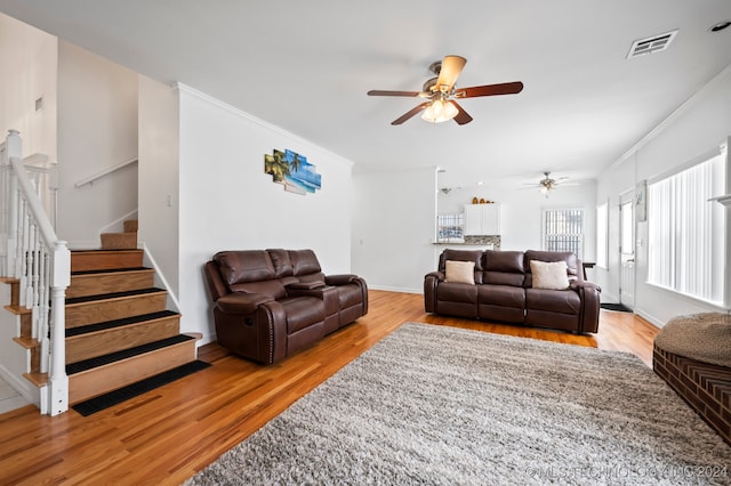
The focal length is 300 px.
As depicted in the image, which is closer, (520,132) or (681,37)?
(681,37)

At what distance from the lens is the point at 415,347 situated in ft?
9.94

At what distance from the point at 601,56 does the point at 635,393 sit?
261cm

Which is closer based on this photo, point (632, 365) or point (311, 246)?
point (632, 365)

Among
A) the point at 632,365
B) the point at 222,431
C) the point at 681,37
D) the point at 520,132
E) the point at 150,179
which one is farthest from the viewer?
the point at 520,132

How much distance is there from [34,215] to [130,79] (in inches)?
115

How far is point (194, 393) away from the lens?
7.02ft

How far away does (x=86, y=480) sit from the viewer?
1.35m

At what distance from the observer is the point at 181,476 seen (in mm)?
1389

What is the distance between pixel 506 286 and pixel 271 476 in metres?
3.64

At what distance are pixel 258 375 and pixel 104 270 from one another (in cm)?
184

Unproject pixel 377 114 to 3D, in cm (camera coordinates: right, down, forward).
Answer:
(14, -155, 358)

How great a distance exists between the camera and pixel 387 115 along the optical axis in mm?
3607

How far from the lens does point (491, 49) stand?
7.62ft

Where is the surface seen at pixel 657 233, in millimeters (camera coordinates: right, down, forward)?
(3931, -131, 4004)

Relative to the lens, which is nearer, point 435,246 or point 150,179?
point 150,179

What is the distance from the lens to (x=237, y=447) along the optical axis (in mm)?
1555

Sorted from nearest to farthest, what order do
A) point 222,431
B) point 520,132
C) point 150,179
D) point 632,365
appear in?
point 222,431
point 632,365
point 150,179
point 520,132

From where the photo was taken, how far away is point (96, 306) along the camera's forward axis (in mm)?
2418

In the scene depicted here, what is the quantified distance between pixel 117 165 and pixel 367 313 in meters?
3.80

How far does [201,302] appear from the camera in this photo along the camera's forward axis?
3156 millimetres

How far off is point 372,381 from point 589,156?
559 centimetres

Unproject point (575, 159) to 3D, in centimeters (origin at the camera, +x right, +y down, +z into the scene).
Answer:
(383, -154, 544)
